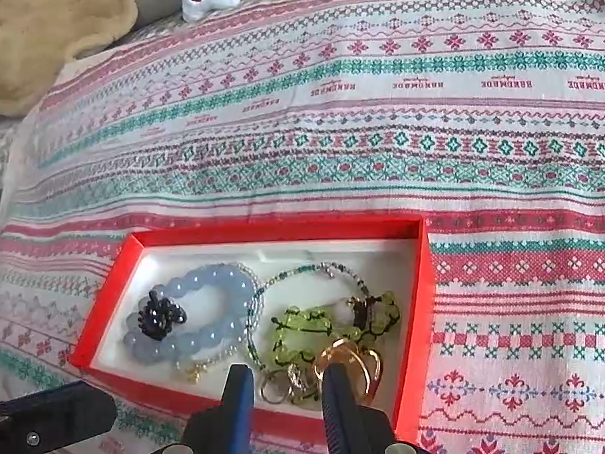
Where should a robot be, left or right of the black hair clip, to pull it away from the side edge of the picture it's nearest?
A: right B: left
A: right
Which side of centre, right or left, is the only one the black hair clip is present in?
A: right B: left
B: left
